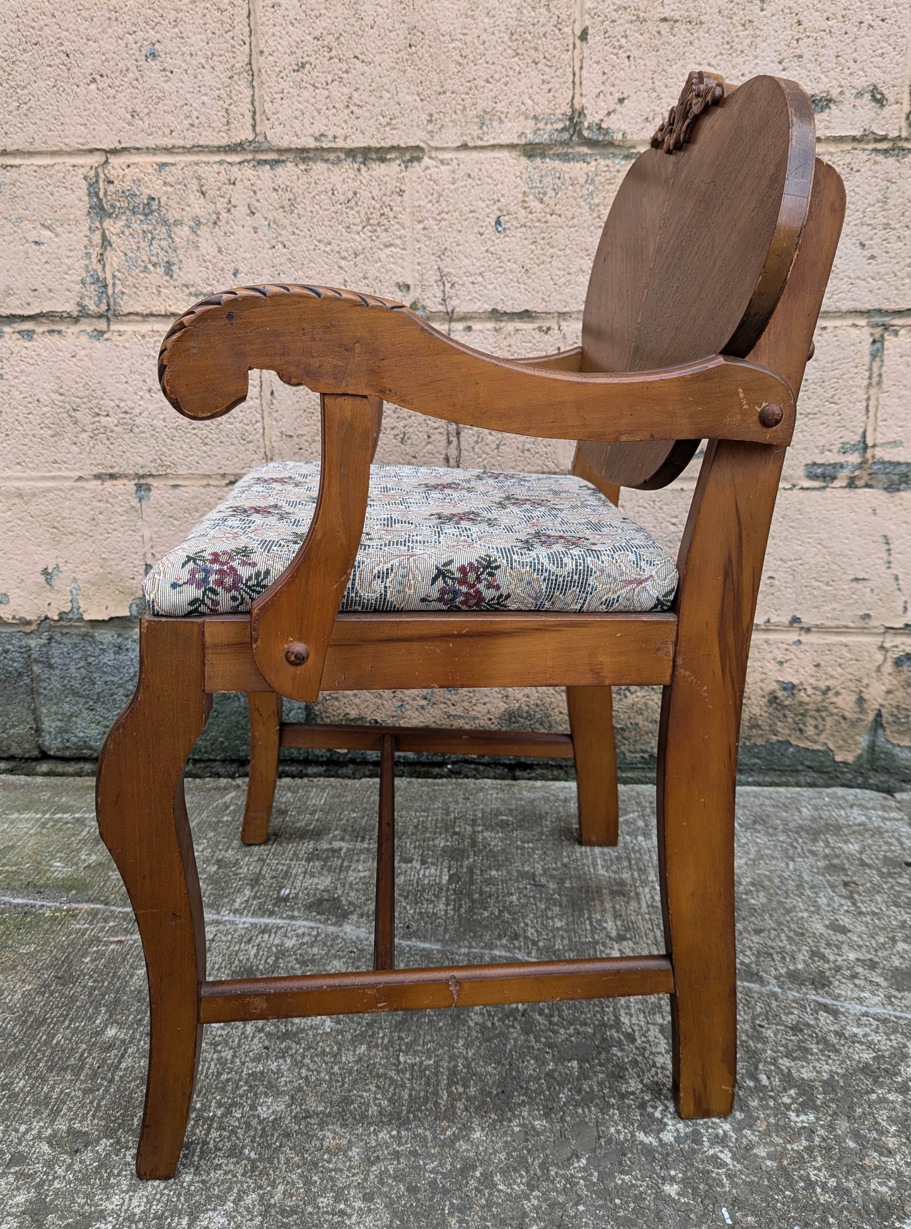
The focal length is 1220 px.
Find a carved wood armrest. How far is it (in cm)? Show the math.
Location: (454, 374)
Edges: (169, 335), (793, 418)
Apparent span = sqrt((793 - 169)^2 + (418 - 335)^2) = 629 px
Physical span: about 44.8 cm
Depth = focal length * physical span / apparent span = 1220 * 44.8 / 629 = 86.9 cm
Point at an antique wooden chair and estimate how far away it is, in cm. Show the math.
Location: (584, 634)
Edges: (142, 1173), (790, 89)
Apparent span = sqrt((790 - 142)^2 + (1173 - 89)^2) = 1263 px
Physical span: about 98.6 cm
Depth = focal length * physical span / apparent span = 1220 * 98.6 / 1263 = 95.2 cm
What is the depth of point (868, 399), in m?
1.58
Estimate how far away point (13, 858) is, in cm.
146.8
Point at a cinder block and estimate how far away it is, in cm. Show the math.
Location: (252, 226)
Edges: (107, 234), (405, 219)
Apparent span = sqrt((405 - 107)^2 + (234 - 219)^2) = 298 px
Physical span: about 38.3 cm
Depth = focal length * physical span / apparent span = 1220 * 38.3 / 298 = 156.8 cm
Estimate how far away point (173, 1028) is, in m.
0.97
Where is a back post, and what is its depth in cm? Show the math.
Location: (717, 691)
Edges: (680, 1111), (820, 168)
Apparent span = sqrt((820 - 680)^2 + (1111 - 168)^2) = 953 px
Physical span: about 76.8 cm
Depth = focal length * physical span / apparent span = 1220 * 76.8 / 953 = 98.3 cm
